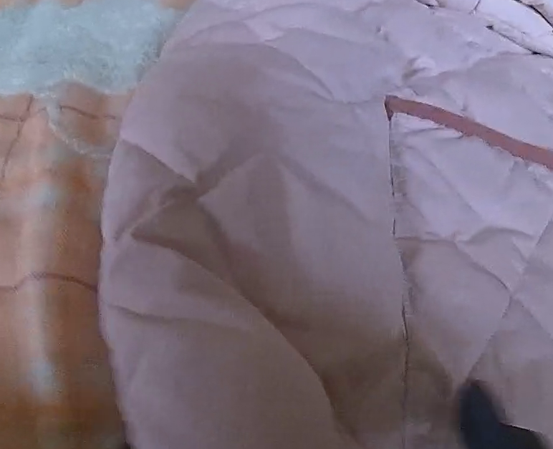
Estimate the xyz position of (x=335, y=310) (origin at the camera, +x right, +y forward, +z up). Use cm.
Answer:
(1.4, 10.5, -2.1)

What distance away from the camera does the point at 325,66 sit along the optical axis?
160 millimetres

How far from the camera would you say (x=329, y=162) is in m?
0.13

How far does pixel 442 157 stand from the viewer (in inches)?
5.82

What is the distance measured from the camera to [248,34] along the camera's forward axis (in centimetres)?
16.3

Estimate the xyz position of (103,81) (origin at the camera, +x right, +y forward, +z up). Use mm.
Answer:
(-77, 178, 64)

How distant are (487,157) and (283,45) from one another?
9.0cm

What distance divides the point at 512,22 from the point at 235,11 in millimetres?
226

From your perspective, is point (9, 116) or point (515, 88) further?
point (515, 88)

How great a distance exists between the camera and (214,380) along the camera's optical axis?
3.08 inches

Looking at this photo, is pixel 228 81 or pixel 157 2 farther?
pixel 157 2

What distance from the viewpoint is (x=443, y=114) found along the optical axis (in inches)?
6.47

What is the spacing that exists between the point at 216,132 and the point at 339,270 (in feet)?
0.17

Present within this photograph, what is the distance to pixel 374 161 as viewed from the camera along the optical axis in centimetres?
13.5

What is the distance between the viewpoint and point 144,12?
215mm

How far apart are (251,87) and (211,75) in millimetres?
13

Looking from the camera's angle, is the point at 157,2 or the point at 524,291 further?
the point at 157,2

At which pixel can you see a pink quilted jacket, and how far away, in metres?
(476, 198), 0.141 metres
